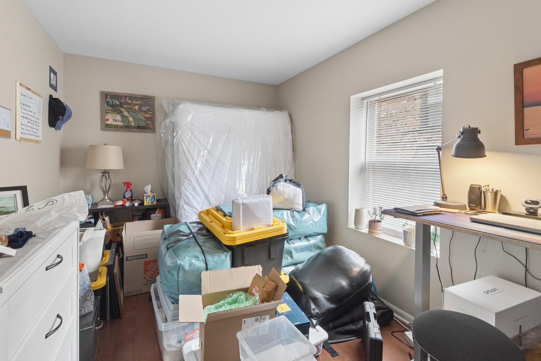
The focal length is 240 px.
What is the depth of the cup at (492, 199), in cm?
130.9
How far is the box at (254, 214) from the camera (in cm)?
192.5
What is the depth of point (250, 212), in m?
1.870
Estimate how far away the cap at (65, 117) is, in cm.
238.7
